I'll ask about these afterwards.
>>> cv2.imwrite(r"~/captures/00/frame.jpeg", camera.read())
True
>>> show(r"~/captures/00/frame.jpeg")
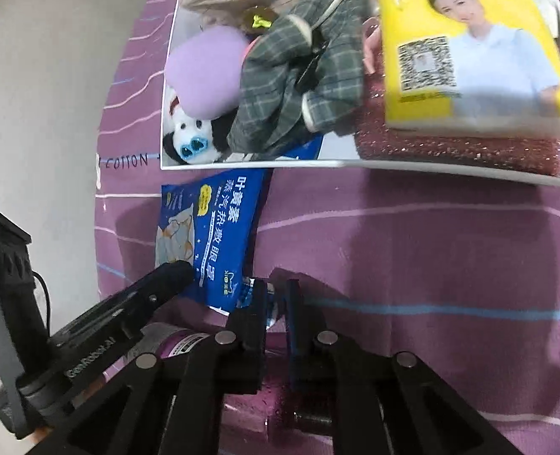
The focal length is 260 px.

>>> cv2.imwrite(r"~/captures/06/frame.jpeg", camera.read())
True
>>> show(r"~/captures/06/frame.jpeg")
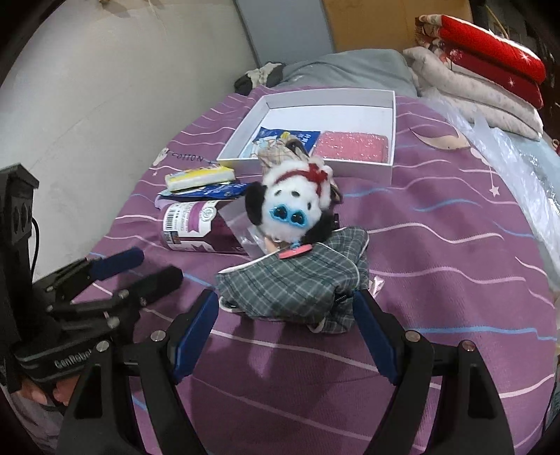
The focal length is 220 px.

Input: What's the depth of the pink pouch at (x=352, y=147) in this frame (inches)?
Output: approx. 10.3 inches
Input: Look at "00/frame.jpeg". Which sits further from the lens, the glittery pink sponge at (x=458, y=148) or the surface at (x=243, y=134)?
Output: the surface at (x=243, y=134)
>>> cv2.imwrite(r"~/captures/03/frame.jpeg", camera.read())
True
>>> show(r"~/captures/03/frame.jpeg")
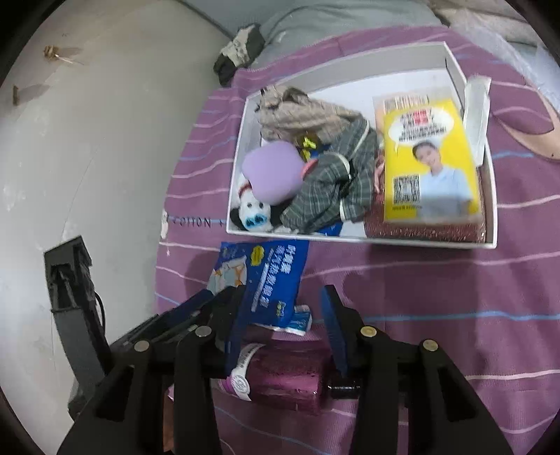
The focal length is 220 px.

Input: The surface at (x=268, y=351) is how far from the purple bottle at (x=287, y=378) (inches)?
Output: approx. 1.2 inches
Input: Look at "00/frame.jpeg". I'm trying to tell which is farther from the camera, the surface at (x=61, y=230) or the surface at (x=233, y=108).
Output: the surface at (x=61, y=230)
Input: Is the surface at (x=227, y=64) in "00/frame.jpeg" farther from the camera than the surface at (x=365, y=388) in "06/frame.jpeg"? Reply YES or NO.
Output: YES
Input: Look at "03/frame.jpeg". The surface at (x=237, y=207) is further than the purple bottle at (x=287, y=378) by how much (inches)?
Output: approx. 4.8 inches
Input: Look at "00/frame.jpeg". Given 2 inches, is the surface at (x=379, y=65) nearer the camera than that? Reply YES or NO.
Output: NO
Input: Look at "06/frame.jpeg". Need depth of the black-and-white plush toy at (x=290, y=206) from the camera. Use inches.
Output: approx. 6.0 inches
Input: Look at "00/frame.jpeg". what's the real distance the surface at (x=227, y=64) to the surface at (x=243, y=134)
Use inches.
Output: approx. 2.3 inches
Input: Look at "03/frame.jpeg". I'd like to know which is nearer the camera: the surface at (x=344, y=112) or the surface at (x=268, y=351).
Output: the surface at (x=268, y=351)
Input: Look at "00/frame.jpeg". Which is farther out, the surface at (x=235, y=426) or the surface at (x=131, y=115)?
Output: the surface at (x=131, y=115)
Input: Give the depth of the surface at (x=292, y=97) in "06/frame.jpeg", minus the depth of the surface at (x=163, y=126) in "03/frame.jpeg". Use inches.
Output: -4.2 inches
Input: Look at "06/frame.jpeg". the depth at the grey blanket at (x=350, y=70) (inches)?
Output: approx. 22.7 inches
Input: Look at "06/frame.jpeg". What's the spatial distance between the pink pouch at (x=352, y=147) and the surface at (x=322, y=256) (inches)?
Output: approx. 7.6 inches
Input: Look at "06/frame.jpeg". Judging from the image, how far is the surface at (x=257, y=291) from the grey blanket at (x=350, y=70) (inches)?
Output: approx. 31.8 inches
